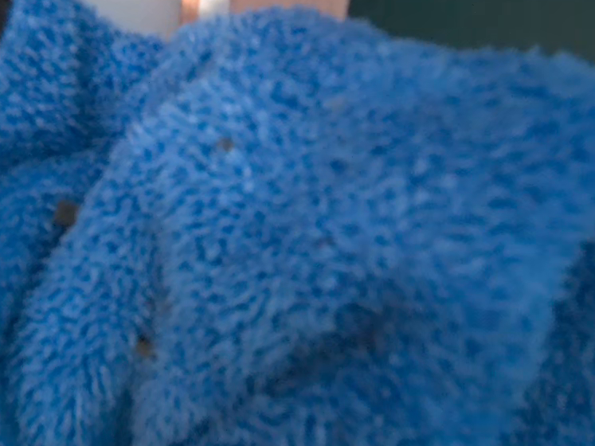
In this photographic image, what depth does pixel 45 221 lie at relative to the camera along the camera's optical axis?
71 mm

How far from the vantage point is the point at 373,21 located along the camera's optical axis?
10.9cm

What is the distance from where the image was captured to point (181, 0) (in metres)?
0.099

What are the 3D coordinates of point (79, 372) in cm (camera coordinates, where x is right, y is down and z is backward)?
(-2.9, 1.9, -6.7)

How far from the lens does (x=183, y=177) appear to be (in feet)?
0.233

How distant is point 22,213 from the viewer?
69 millimetres

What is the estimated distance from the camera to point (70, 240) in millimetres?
69

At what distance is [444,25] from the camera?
0.112 m

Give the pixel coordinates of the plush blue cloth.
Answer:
(228, 321)

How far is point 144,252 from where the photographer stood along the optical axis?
7.1 centimetres
